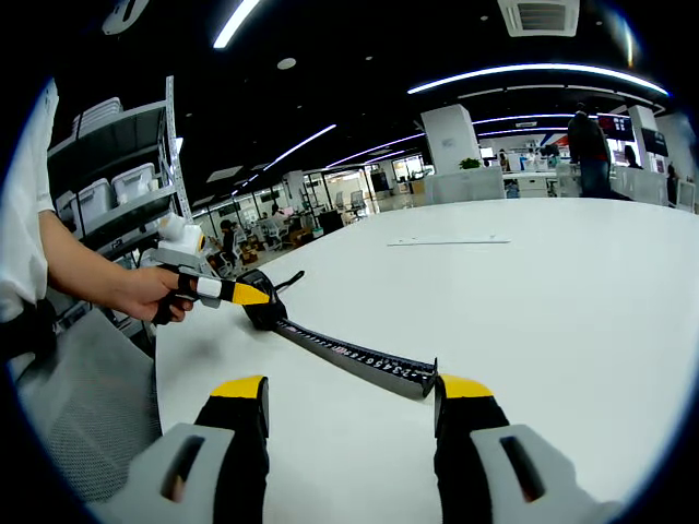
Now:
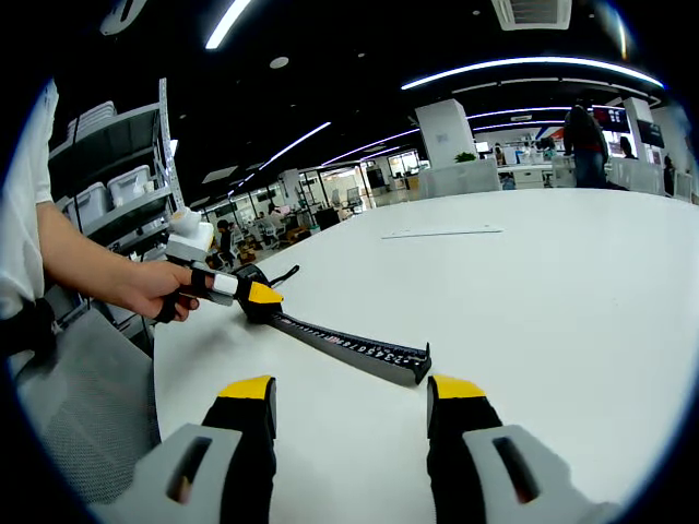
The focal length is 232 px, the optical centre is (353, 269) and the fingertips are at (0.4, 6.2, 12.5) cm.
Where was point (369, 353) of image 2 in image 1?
[377, 365]
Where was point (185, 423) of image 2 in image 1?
[177, 422]
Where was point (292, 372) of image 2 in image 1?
[298, 381]
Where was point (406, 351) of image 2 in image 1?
[414, 365]
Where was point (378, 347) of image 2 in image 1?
[386, 360]
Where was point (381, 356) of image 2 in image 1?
[389, 369]
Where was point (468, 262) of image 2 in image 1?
[474, 273]
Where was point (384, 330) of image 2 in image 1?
[390, 342]
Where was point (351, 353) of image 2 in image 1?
[358, 364]
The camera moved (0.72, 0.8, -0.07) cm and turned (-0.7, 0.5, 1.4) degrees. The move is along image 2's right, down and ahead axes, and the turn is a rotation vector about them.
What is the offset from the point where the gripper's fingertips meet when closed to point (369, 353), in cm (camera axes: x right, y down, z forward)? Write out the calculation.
In image 1: (377, 365)
Lens distortion: small
With the camera's turn undone = (377, 365) rotated by (0.7, -0.5, -1.4) degrees = (377, 361)
Shift in x = 377 - 369 = 8 px, too small to triangulate
Estimated depth: about 18.8 cm
Right of the camera: about 1.4 cm
Down from the camera: about 7.1 cm
Offset = (right, down, depth) - fingertips = (1.4, 7.1, 18.8) - (0.4, 6.2, 12.5) = (1.0, 0.9, 6.3) cm
Between the fingers? no
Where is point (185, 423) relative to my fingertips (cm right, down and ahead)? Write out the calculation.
In image 1: (177, 422)
Lens distortion: too large to triangulate
Estimated depth: about 14.8 cm
Right of the camera: about -17.2 cm
Down from the camera: about 15.7 cm
Offset = (right, down, depth) - fingertips = (-17.2, 15.7, 14.8) - (0.4, 6.2, 12.5) = (-17.6, 9.5, 2.3) cm
Between the fingers? no
